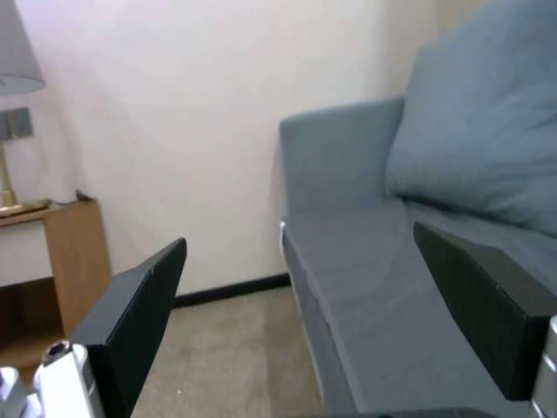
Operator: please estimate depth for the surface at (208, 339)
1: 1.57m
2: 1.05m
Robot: 2: 1.05m
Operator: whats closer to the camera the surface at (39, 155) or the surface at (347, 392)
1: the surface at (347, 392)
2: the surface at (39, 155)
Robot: 1: the surface at (347, 392)
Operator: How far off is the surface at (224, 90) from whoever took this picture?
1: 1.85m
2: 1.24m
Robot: 2: 1.24m
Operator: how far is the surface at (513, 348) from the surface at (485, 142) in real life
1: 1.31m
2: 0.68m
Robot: 2: 0.68m
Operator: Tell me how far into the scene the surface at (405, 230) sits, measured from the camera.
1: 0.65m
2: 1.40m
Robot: 1: 0.65m
